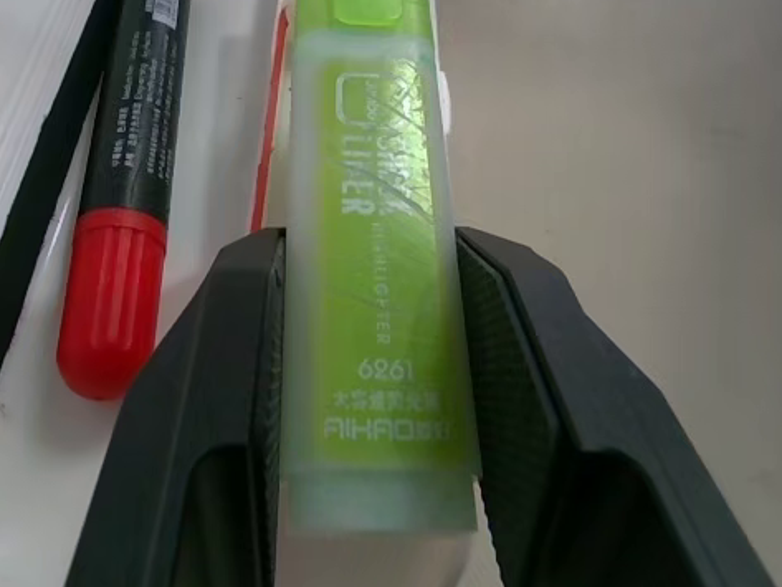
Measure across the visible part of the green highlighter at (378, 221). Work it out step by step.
Real size ≈ 2.3 cm
Opposite edges: (287, 219), (449, 223)
Size in pixels = √((449 - 287)² + (223 - 219)²) = 162 px
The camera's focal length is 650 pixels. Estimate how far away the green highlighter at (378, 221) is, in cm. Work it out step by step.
Depth = focal length · real size / size in pixels = 650 · 2.3 / 162 = 9.2 cm
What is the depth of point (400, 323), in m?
0.084
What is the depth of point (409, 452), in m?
0.077
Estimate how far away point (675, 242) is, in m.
0.142
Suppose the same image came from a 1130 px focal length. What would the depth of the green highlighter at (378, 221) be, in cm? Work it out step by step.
Depth = focal length · real size / size in pixels = 1130 · 2.3 / 162 = 16.0 cm
